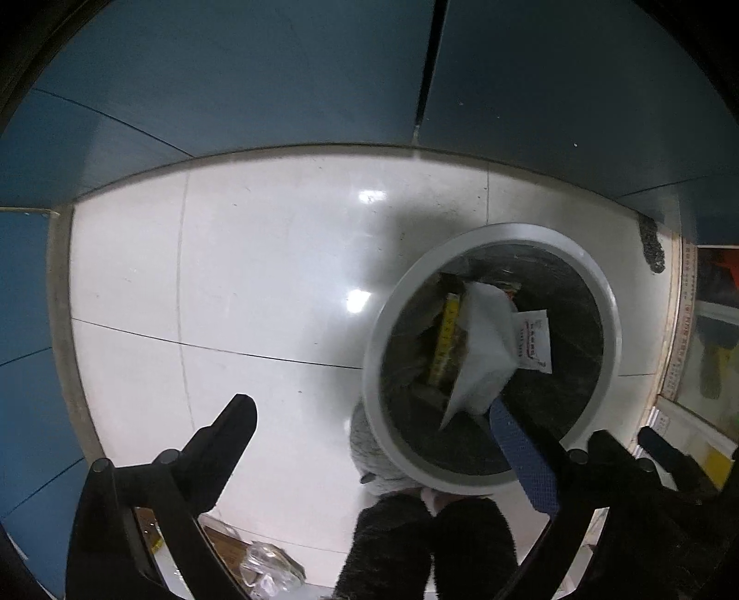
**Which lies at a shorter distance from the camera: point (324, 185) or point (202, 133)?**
I'd say point (202, 133).

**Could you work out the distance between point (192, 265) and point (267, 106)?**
They're about 36.3 cm apart.

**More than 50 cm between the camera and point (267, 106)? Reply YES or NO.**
NO.

